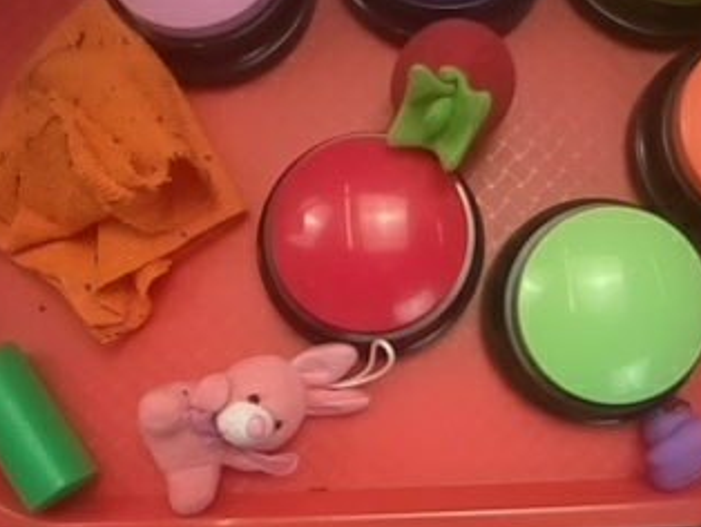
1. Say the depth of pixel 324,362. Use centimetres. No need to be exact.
27
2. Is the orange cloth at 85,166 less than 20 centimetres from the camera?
no
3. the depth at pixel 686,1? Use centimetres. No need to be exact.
29
